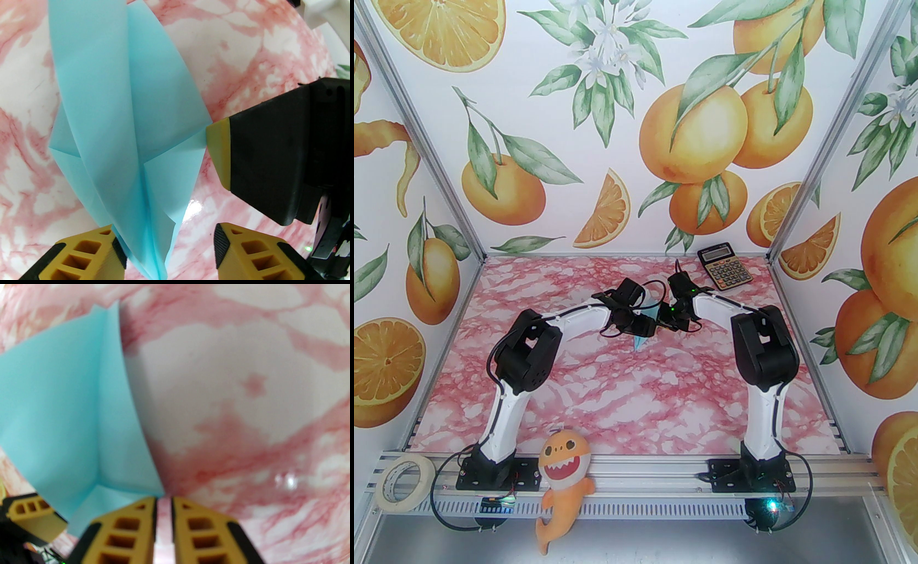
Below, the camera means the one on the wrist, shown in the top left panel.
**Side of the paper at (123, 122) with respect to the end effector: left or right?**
Left

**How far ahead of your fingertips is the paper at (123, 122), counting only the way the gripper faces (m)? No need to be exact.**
0.03 m

